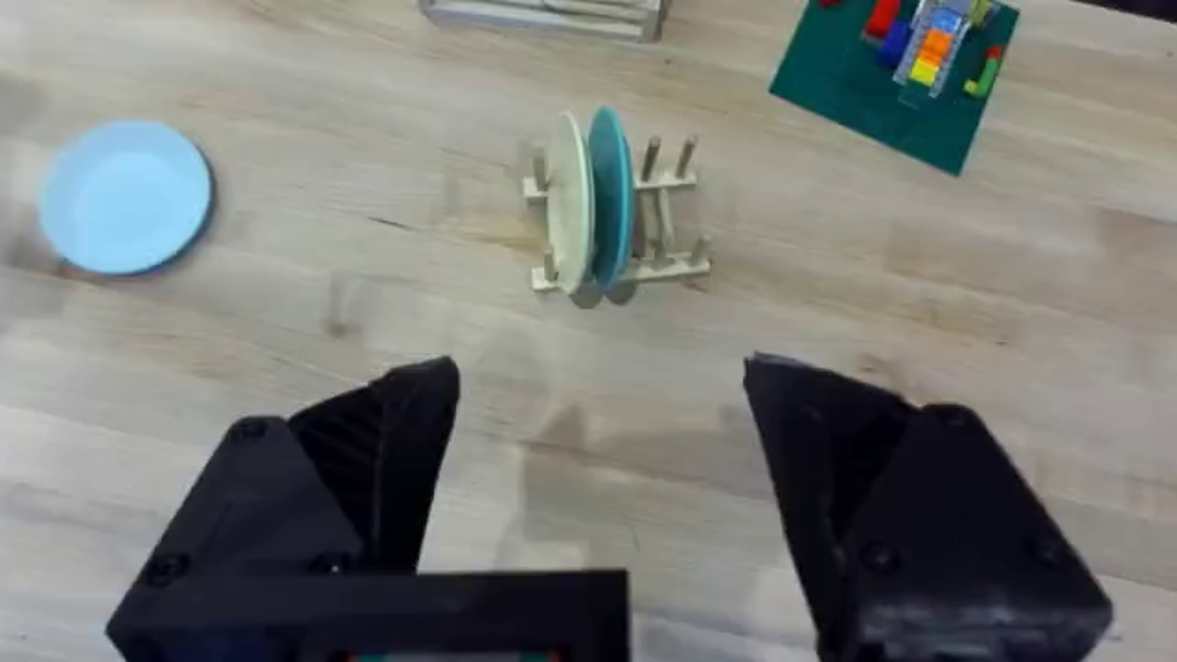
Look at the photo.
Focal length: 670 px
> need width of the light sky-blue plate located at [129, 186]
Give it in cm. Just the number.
11.5
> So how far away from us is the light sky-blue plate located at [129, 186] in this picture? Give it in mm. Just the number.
478
